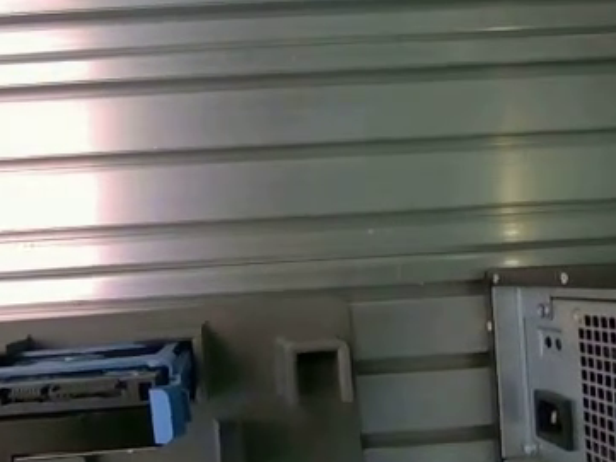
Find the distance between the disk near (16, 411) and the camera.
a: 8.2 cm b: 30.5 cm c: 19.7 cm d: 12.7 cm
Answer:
c: 19.7 cm
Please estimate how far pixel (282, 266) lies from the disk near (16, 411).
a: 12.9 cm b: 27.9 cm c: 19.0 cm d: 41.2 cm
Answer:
c: 19.0 cm
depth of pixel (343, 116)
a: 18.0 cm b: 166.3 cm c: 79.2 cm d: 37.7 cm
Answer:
d: 37.7 cm
